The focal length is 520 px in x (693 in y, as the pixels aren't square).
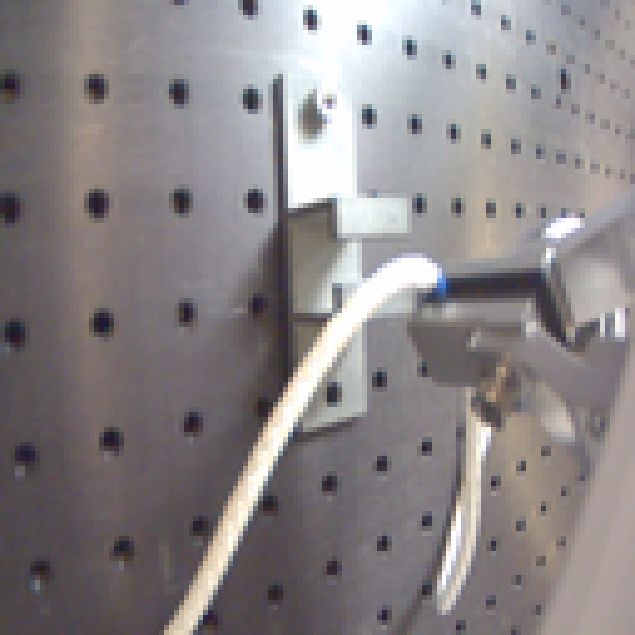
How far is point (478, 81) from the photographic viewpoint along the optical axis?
0.227 metres

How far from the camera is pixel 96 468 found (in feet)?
0.429

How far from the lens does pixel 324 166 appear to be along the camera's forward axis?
6.72 inches

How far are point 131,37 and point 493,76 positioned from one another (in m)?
0.173

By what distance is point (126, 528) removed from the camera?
136 mm

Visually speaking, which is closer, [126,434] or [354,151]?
[126,434]

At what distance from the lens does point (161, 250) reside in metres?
0.141

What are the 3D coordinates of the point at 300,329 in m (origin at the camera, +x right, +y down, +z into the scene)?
(-0.007, 0.002, 0.164)

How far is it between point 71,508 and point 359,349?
101 millimetres

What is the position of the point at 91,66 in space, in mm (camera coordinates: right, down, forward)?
(-63, -52, 127)

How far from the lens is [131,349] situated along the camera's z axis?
5.38 inches

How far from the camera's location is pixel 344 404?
17.7cm

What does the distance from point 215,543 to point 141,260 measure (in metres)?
0.062

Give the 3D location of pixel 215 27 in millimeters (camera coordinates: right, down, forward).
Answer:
(-33, -68, 148)

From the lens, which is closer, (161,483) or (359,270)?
(161,483)

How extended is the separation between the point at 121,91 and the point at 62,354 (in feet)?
0.185

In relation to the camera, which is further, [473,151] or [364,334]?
[473,151]

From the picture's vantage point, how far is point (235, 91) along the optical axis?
15.4 cm

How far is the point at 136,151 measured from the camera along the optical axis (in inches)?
5.34

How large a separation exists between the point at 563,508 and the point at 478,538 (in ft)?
0.295

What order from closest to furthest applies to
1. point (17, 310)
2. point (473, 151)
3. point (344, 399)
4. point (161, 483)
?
point (17, 310)
point (161, 483)
point (344, 399)
point (473, 151)

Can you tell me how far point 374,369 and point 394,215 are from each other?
2.00 inches

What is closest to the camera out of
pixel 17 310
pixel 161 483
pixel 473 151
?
pixel 17 310
